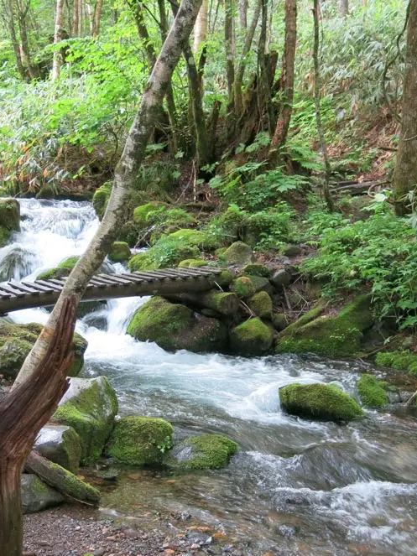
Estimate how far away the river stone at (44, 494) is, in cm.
431.2
